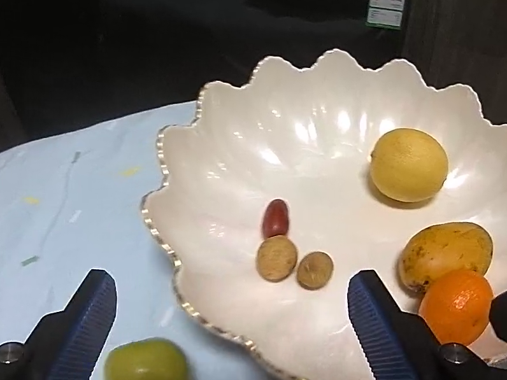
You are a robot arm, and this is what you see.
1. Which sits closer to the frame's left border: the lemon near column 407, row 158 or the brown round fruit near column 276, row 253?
The brown round fruit.
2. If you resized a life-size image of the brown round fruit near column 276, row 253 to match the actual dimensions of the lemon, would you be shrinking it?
No.
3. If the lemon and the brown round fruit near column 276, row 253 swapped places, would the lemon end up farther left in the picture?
Yes.
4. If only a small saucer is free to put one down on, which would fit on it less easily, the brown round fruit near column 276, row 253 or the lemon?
The lemon.
